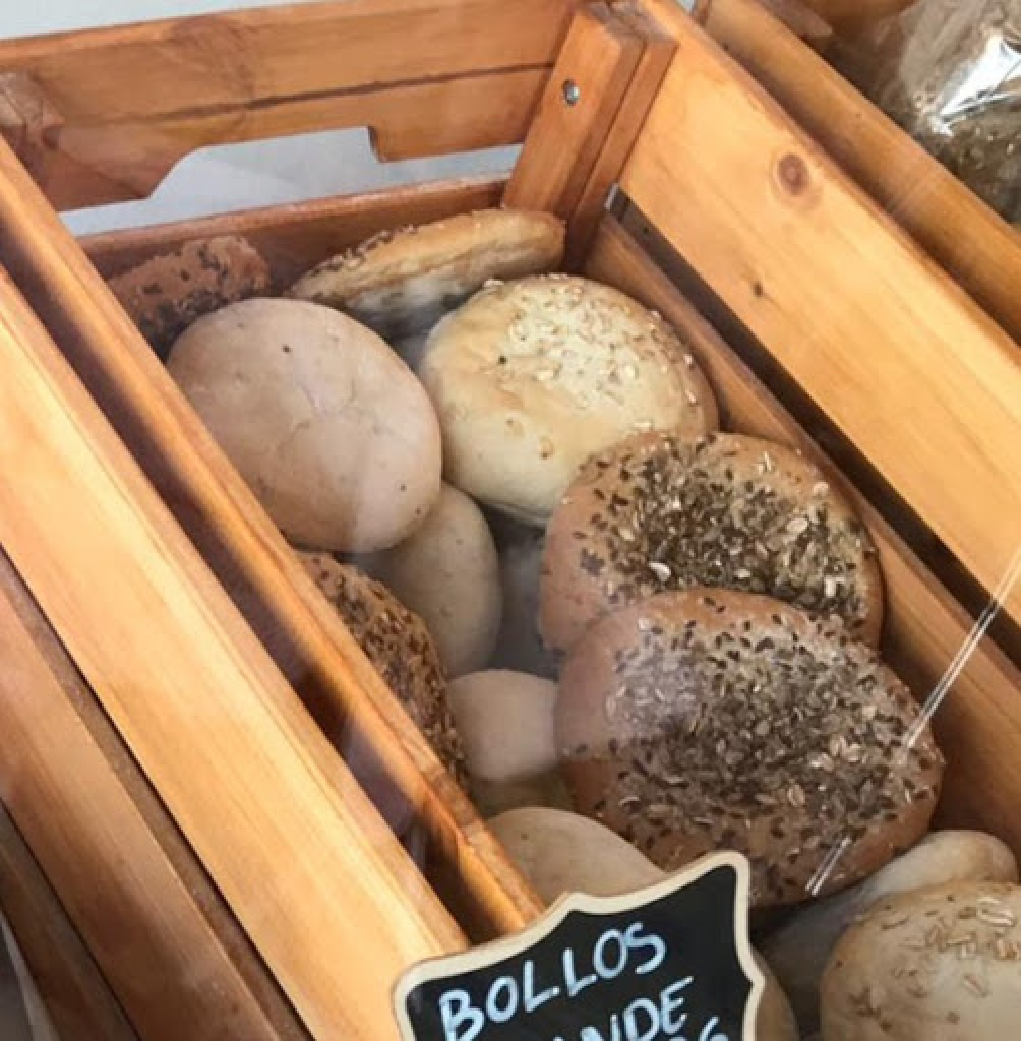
[request] Tell me how far into the scene the round bread roll at <747, 741> sits, measured from the camera. In millimeters, please.
[reply] 878 mm
[request] For this image, determine the depth of the spot at pixel <790, 769>. In millimeters, please.
[reply] 886 mm
[request] Does the spot at pixel <853, 521> lie beyond 1800 mm of the camera? (Y/N)
[reply] N
[request] Camera-to-spot at pixel <782, 749> range? In millimeters, please.
[reply] 888 mm
